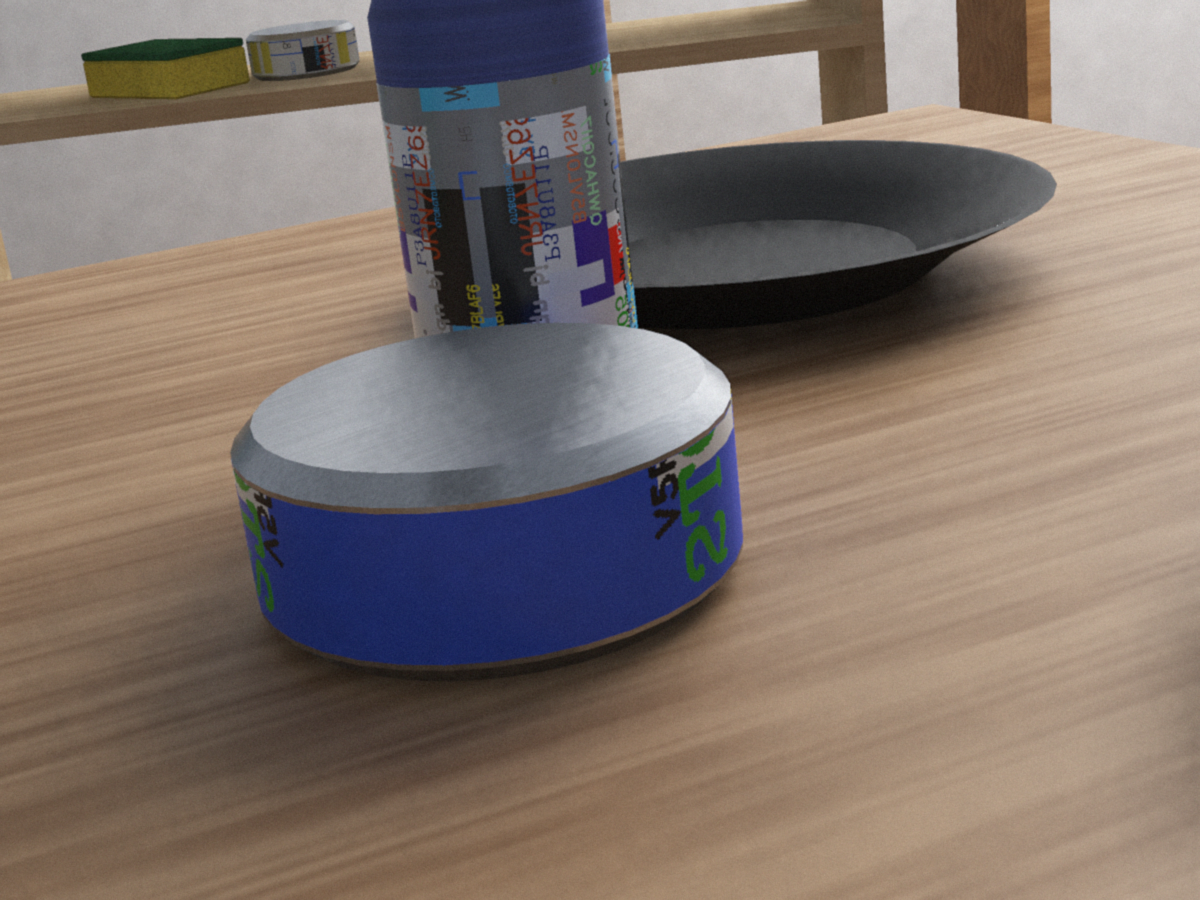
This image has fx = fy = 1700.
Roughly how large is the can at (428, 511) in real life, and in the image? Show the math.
True span ≈ 8.1 cm
Edges: (246, 537), (737, 467)
Apparent span = sqrt((737 - 246)^2 + (537 - 467)^2) = 496 px
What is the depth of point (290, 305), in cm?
50.0
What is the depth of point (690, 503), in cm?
26.6
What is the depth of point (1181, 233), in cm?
46.9
